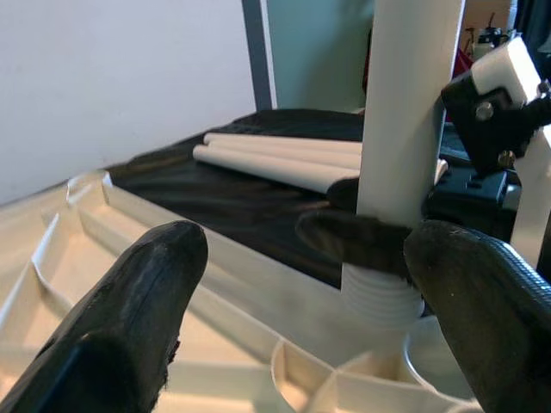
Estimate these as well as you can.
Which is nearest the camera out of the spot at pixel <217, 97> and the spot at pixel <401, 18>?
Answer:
the spot at pixel <401, 18>
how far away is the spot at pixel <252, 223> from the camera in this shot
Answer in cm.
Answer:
~35.5 cm
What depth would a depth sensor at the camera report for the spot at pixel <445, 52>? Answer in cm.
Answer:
~14.5 cm
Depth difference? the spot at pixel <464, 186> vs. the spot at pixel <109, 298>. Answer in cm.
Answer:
~10.2 cm
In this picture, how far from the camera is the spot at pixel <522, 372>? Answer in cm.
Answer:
~6.1 cm
